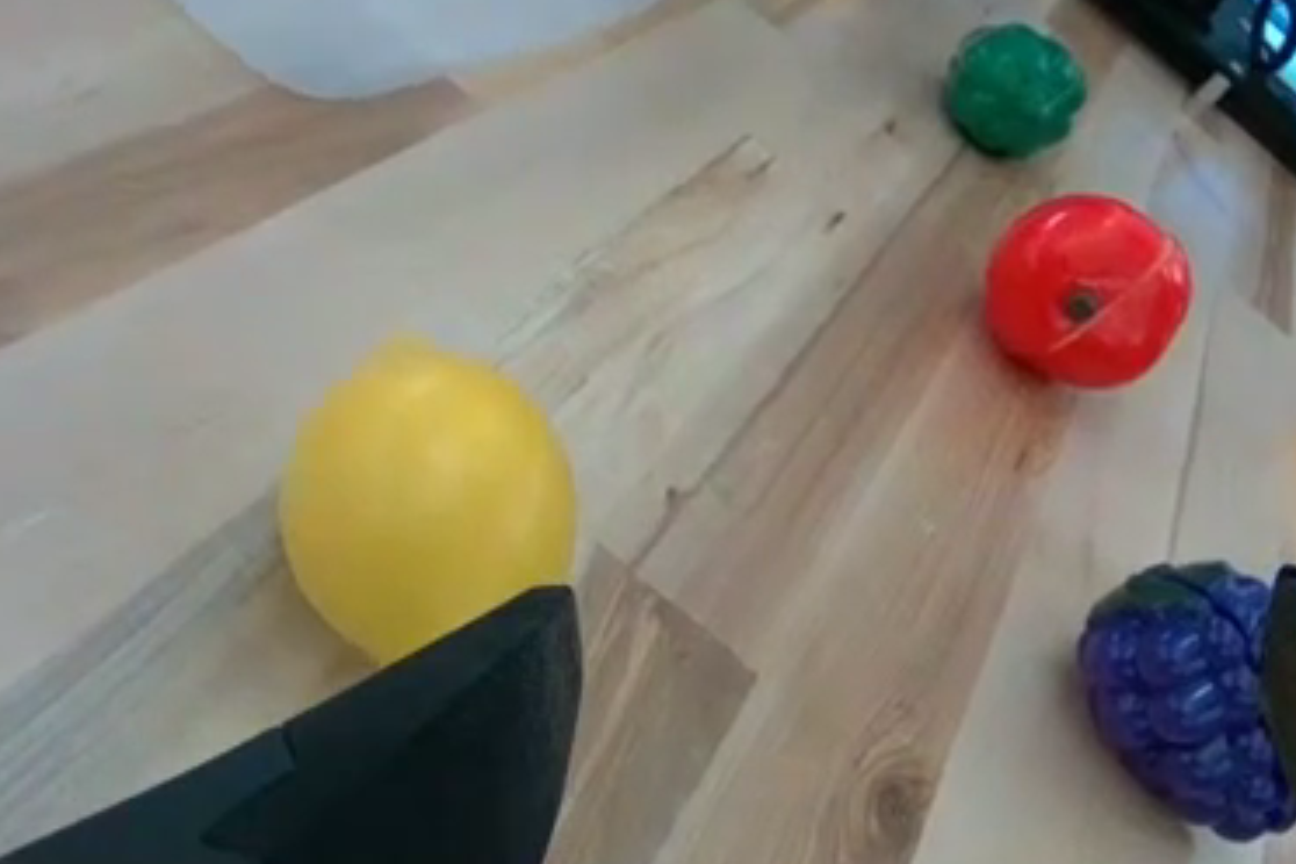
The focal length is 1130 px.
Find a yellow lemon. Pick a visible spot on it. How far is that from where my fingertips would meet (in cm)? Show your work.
Where the fingertips would meet: pixel (912, 631), depth ~ 11.0 cm
Yellow lemon: pixel (430, 475), depth ~ 15.8 cm
Ahead = object depth - fingertip depth = 15.8 - 11.0 = 4.8 cm
Right of the fingertips ~ -6.3 cm
Down from the fingertips ~ -1.3 cm
Straight-line distance = sqrt(ahead**2 + right**2 + down**2) = sqrt(4.8**2 + (-6.3)**2 + (-1.3)**2) = 8.0 cm
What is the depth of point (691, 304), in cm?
27.8
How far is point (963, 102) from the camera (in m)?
0.422
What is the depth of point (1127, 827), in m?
0.254
